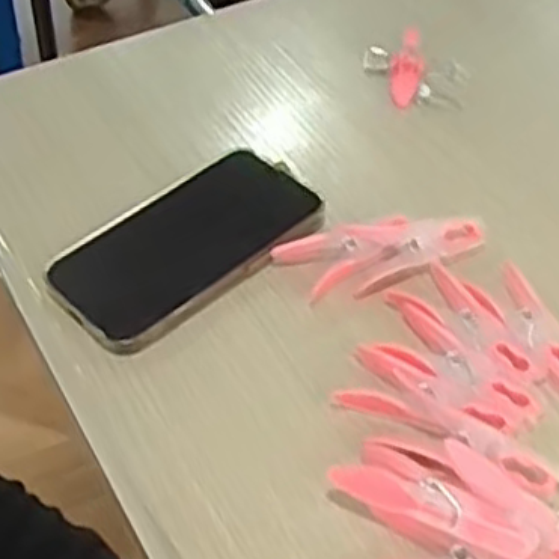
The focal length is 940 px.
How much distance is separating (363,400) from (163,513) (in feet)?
0.329

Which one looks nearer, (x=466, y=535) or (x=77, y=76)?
(x=466, y=535)

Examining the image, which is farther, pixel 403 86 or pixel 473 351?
pixel 403 86

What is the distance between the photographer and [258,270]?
469 millimetres

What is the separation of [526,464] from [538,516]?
0.077 feet

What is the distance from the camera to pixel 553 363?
43.7 cm

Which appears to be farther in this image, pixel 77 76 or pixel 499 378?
pixel 77 76

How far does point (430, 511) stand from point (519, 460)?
5.1cm

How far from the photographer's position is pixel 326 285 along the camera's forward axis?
0.462 m

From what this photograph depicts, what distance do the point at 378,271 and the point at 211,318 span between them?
0.086 m

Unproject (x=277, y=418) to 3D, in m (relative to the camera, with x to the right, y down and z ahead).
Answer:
(-0.001, 0.061, 0.417)

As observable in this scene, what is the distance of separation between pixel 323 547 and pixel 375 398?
0.071m

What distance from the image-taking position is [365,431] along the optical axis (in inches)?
16.31

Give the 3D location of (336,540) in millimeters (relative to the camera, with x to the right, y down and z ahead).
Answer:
(22, 104, 384)

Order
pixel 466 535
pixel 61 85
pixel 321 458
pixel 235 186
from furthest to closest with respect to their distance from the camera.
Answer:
pixel 61 85
pixel 235 186
pixel 321 458
pixel 466 535

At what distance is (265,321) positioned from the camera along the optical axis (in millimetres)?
452

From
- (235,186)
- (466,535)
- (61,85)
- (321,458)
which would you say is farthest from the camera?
(61,85)

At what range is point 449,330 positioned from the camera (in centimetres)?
44.0

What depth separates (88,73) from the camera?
567 millimetres

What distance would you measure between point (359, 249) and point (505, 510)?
148mm

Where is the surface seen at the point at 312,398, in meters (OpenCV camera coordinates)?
(0.014, 0.053, 0.425)

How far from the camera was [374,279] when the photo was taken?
0.467m

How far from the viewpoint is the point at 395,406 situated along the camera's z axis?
418 mm
